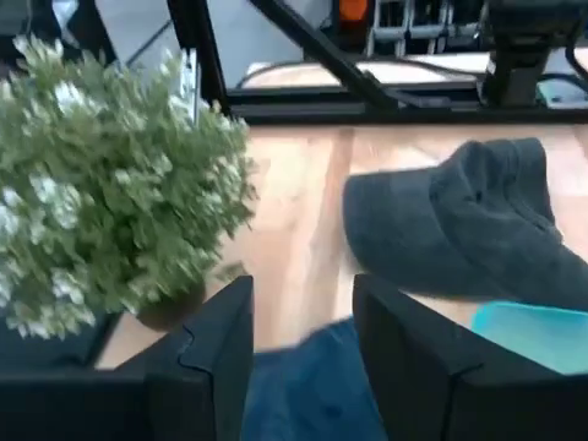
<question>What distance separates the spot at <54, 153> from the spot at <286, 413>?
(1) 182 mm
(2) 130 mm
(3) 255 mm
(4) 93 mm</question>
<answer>1</answer>
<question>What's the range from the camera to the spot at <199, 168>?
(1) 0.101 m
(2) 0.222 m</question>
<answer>2</answer>
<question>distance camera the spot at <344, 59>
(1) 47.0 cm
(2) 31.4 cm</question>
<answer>1</answer>
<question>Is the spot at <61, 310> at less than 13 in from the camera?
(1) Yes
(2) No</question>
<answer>1</answer>
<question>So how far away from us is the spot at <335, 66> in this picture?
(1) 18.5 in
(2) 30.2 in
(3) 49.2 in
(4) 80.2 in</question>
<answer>1</answer>
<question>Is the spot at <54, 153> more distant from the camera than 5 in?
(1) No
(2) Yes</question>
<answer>2</answer>
